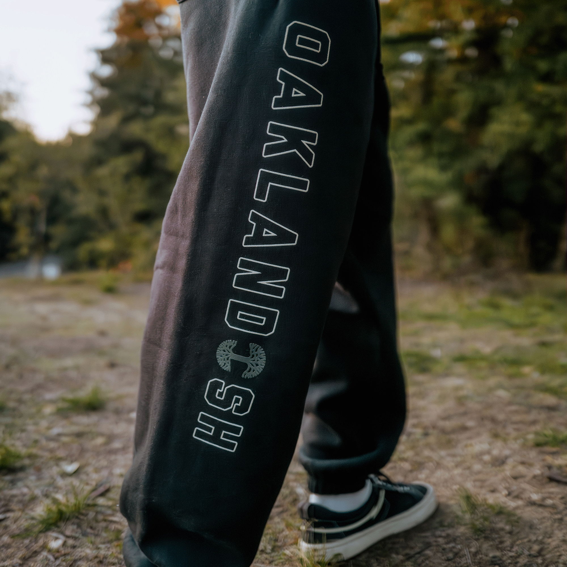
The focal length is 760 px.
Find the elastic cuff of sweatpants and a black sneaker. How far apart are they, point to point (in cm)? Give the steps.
Elastic cuff of sweatpants: at (340, 472), depth ≈ 132.2 cm
Black sneaker: at (365, 518), depth ≈ 137.2 cm
Difference across the image ≈ 10.9 cm
Depth difference = 137.2 − 132.2 = 5.0 cm
Total distance = √(difference across the image² + depth difference²) = √(10.9² + 5.0²) = 12.0 cm
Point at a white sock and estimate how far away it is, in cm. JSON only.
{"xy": [343, 499], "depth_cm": 136.2}
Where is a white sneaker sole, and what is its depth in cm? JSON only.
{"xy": [376, 530], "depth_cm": 138.0}
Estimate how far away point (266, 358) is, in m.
1.123
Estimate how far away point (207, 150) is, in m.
1.136
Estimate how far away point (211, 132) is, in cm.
113.5
